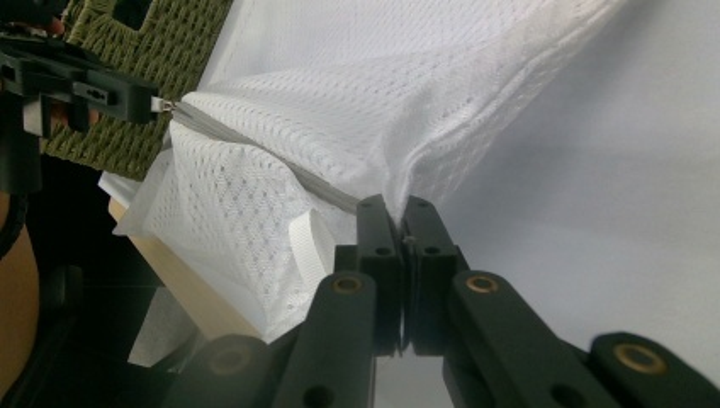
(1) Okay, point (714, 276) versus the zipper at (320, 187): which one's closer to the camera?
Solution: The nearer one is point (714, 276).
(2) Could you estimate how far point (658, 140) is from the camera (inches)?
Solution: About 5.0 in from the camera.
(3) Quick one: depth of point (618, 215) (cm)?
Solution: It's about 13.1 cm away.
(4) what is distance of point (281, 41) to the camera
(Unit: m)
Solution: 0.320 m from the camera.
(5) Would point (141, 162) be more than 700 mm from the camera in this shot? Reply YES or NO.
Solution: NO
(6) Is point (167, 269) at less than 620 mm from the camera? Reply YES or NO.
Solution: YES
